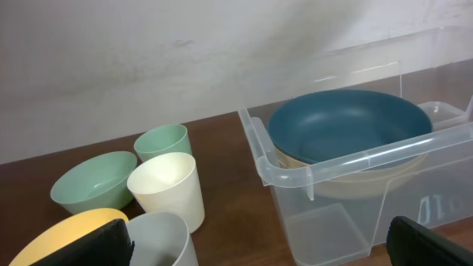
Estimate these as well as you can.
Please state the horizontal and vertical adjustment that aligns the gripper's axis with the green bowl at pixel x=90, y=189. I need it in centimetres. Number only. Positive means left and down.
[27.8, 19.5]
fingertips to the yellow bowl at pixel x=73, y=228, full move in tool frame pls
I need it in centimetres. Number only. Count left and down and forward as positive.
[22.0, 16.2, 16.3]
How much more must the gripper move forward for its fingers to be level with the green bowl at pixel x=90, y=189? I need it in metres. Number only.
0.281
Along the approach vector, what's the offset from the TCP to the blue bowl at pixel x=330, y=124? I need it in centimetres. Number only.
32.5
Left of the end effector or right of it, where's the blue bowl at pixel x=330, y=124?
right
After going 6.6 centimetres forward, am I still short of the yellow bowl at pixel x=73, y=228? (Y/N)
Y
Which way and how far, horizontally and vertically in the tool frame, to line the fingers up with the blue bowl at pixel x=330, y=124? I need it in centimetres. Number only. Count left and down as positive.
[-10.9, 9.9]
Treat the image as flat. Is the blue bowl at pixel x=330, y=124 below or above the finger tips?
above
